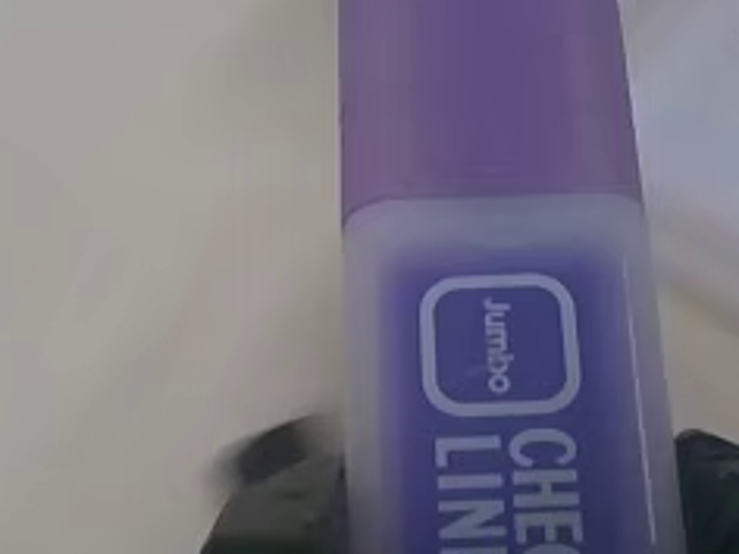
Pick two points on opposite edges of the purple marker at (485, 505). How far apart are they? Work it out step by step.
Physical size ≈ 2.2 cm
Opposite edges: (351, 506), (676, 504)
Apparent size = √((676 − 351)² + (506 − 504)²) = 325 px
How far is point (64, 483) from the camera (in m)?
0.187
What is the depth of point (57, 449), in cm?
18.9
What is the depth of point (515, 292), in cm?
8.9
